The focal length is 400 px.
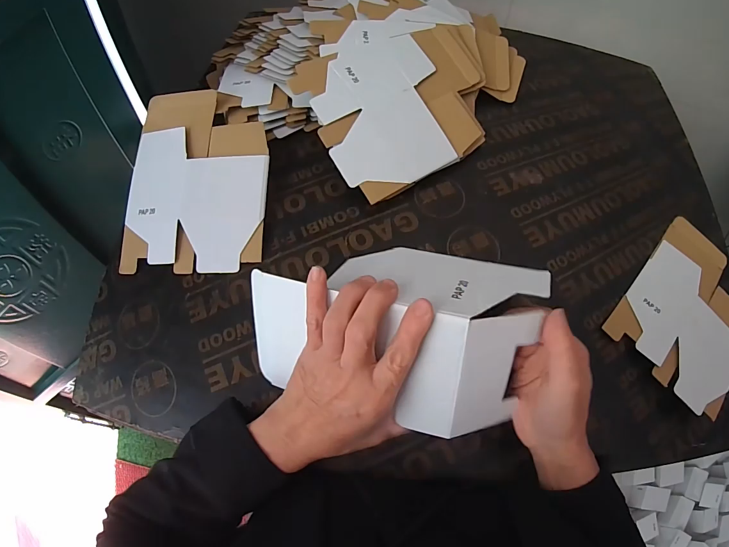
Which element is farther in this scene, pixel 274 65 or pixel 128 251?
pixel 274 65

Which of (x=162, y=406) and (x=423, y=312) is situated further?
(x=162, y=406)

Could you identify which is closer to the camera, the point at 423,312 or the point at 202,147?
the point at 423,312

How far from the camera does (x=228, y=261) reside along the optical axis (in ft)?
1.434

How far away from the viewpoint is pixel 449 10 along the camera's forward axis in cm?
54.0

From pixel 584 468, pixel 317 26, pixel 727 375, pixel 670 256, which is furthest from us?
pixel 317 26

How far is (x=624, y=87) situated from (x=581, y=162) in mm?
282

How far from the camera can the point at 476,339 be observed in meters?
0.262

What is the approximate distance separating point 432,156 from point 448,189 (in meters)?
0.046

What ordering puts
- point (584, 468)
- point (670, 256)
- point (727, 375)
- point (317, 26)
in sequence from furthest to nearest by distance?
point (317, 26) > point (670, 256) > point (727, 375) > point (584, 468)

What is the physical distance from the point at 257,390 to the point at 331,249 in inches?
6.98

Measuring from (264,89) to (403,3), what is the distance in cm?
26.2

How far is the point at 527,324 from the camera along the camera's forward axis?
272 mm

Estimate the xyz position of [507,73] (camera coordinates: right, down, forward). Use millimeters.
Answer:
(220, -320, 539)

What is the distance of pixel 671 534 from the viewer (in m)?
0.786

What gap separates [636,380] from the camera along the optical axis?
368mm

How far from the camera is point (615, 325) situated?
39.2 centimetres

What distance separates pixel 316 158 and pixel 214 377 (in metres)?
0.299

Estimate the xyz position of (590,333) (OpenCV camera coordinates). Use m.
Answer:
(0.257, 0.072, 0.395)

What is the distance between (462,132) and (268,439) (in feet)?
1.391

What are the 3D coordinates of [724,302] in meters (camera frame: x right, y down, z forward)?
(0.493, 0.045, 0.374)

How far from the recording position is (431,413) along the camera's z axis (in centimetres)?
29.2

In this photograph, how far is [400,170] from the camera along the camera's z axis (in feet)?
1.509
